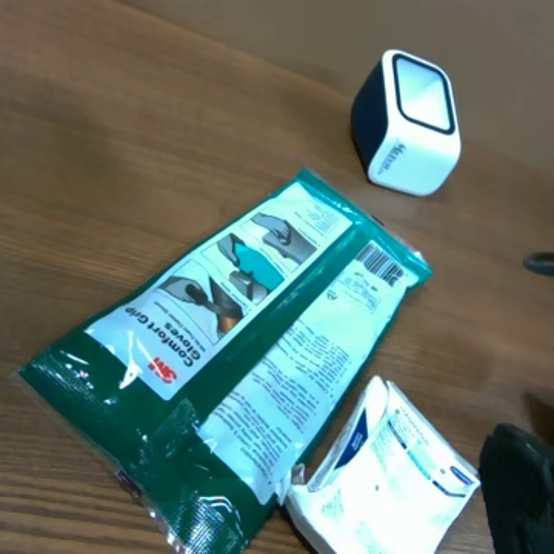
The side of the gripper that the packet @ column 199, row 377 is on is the left.
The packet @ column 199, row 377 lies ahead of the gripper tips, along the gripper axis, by 15 cm.
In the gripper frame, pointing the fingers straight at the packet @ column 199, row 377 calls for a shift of 2 cm left and 9 cm down.
